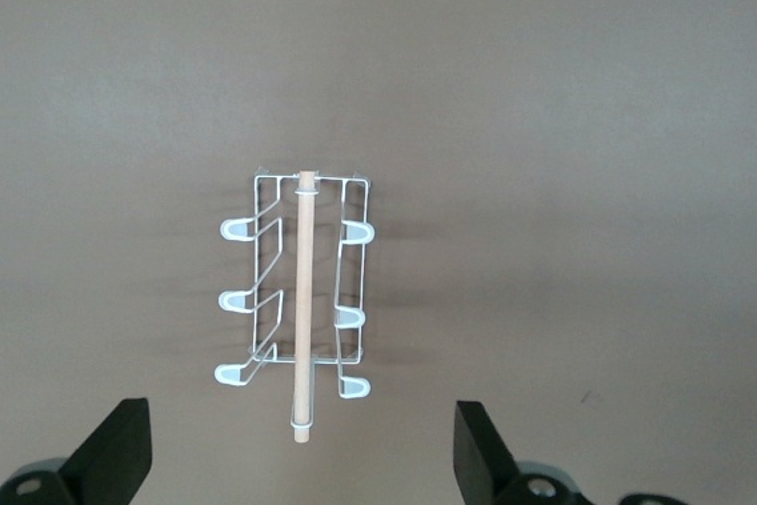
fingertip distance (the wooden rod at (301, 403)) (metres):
0.321
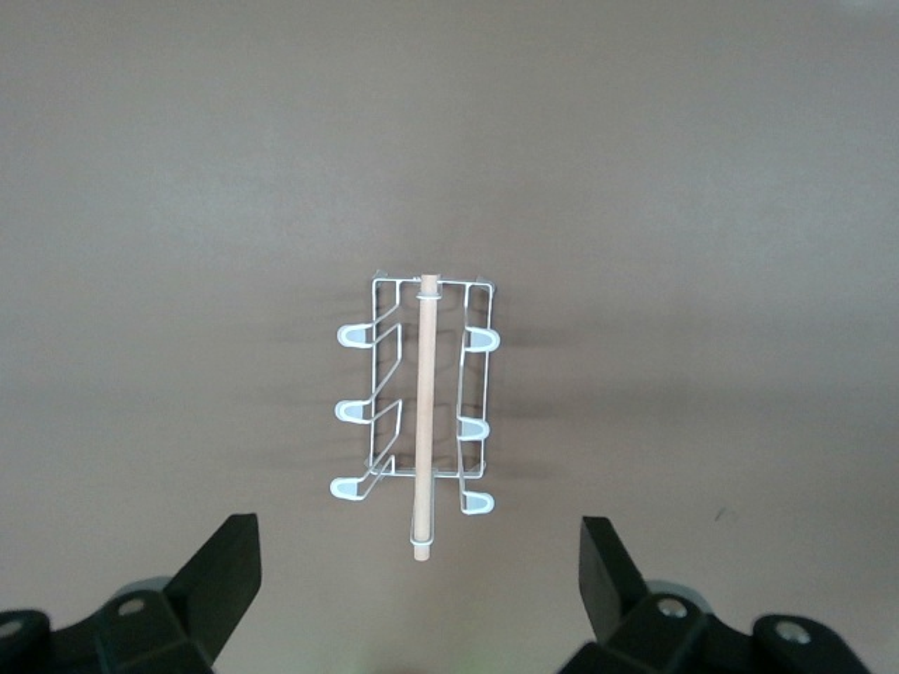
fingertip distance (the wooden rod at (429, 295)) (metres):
0.296
